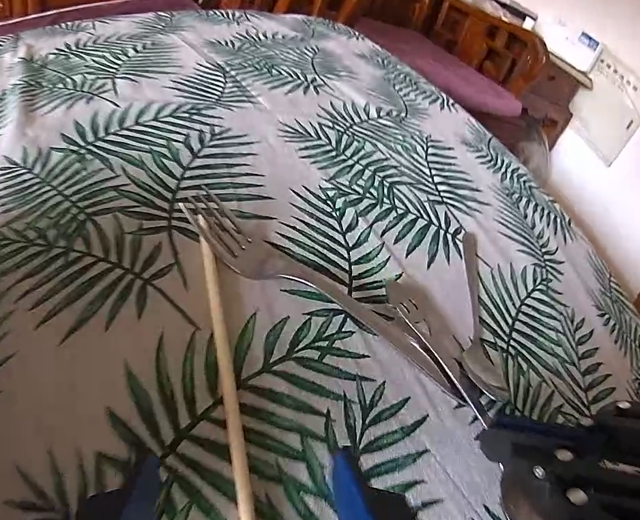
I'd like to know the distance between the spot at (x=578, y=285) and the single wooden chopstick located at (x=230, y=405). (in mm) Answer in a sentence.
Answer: The straight-line distance between the spot at (x=578, y=285) and the single wooden chopstick located at (x=230, y=405) is 314 millimeters.
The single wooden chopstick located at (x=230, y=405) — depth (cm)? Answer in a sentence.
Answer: From where the picture was taken, the single wooden chopstick located at (x=230, y=405) is about 15 centimeters away.
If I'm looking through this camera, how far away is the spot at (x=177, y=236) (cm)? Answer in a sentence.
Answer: The z-distance from the camera to the spot at (x=177, y=236) is 21 centimeters.
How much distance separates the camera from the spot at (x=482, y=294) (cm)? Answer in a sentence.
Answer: The distance between the lens and the spot at (x=482, y=294) is 26 centimeters.
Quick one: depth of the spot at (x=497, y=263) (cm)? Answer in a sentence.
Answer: The camera is separated from the spot at (x=497, y=263) by 29 centimeters.
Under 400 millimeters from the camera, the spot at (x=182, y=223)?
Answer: yes
